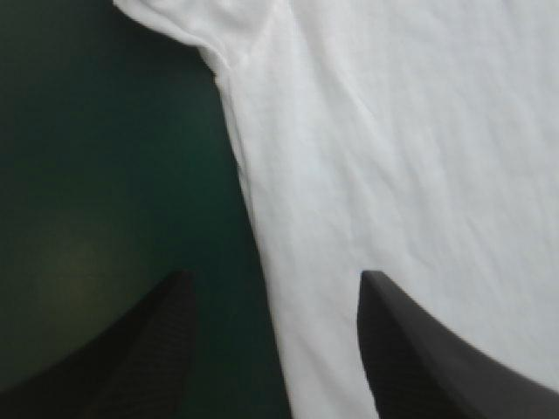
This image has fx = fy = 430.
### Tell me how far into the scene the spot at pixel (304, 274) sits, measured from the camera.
0.174 m

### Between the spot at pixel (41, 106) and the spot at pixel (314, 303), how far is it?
0.134 m

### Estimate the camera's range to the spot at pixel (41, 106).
0.173 m

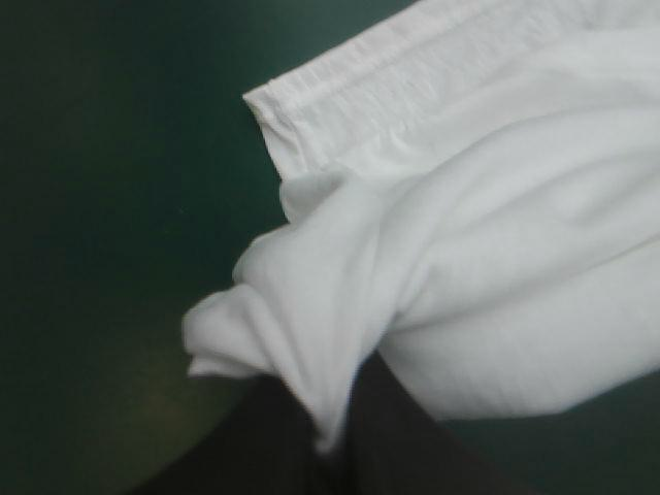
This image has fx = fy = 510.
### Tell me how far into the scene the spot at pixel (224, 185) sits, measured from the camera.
0.278 m

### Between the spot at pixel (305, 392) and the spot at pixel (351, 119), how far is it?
0.202 m

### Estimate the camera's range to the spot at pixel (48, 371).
0.275 m

